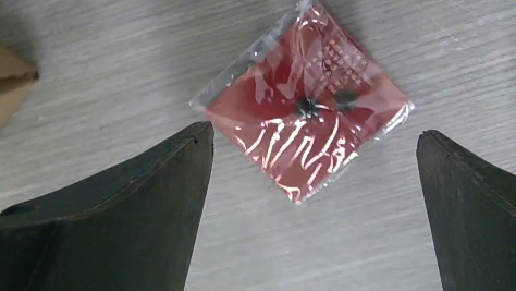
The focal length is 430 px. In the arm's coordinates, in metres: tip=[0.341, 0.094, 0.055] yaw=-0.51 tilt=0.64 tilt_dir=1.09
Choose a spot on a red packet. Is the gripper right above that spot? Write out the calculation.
Red packet: pixel (304, 97)
Going straight down, the gripper lands at: (317, 107)
Error right in the image ≈ -0.006 m
Error up in the image ≈ 0.004 m
Image right, in the arm's axes = (cos(yaw), sin(yaw)) = (cos(-0.51), sin(-0.51)) = (0.873, -0.488)
Image up, in the arm's axes = (-sin(yaw), cos(yaw)) = (0.488, 0.873)
Move = error right × image right + error up × image up = -0.006 × (0.873, -0.488) + 0.004 × (0.488, 0.873) = (-0.003, 0.006) m
Goal = tip + move = (0.341, 0.094) + (-0.003, 0.006) = (0.338, 0.100) m
Length of the move = √((-0.003)² + 0.006²) = 0.007 m
Lined up (within 0.02 m)? 0.007 < 0.02, so yes
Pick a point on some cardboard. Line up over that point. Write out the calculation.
Cardboard: pixel (4, 79)
Going straight down, the gripper lands at: (317, 107)
Error right in the image ≈ -0.125 m
Error up in the image ≈ 0.015 m
Image right, in the arm's axes = (cos(yaw), sin(yaw)) = (cos(-0.51), sin(-0.51)) = (0.873, -0.488)
Image up, in the arm's axes = (-sin(yaw), cos(yaw)) = (0.488, 0.873)
Move = error right × image right + error up × image up = -0.125 × (0.873, -0.488) + 0.015 × (0.488, 0.873) = (-0.102, 0.074) m
Goal = tip + move = (0.341, 0.094) + (-0.102, 0.074) = (0.239, 0.168) m
Length of the move = √((-0.102)² + 0.074²) = 0.126 m
Lined up before moving (within 0.02 m)? 0.126 ≥ 0.02, so no
